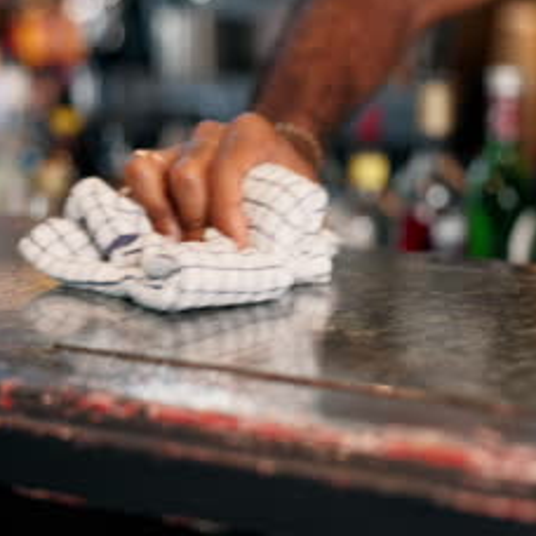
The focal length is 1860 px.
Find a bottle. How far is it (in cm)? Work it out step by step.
Position in the image: (497, 170)
Edge pixels: (487, 257), (508, 67)
Span in the image = √((508 - 487)² + (257 - 67)²) = 191 px
True span ≈ 21.1 cm
Distance = focal length × true span / span in the image = 1860 × 21.1 / 191 = 205.5 cm
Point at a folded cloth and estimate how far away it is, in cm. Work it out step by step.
Position in the image: (189, 266)
Edge pixels: (22, 252), (335, 240)
Span in the image = √((335 - 22)² + (252 - 240)²) = 313 px
True span ≈ 17.9 cm
Distance = focal length × true span / span in the image = 1860 × 17.9 / 313 = 106.4 cm
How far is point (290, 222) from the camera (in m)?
1.080
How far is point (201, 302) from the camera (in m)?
0.998
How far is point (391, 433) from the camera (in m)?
0.811
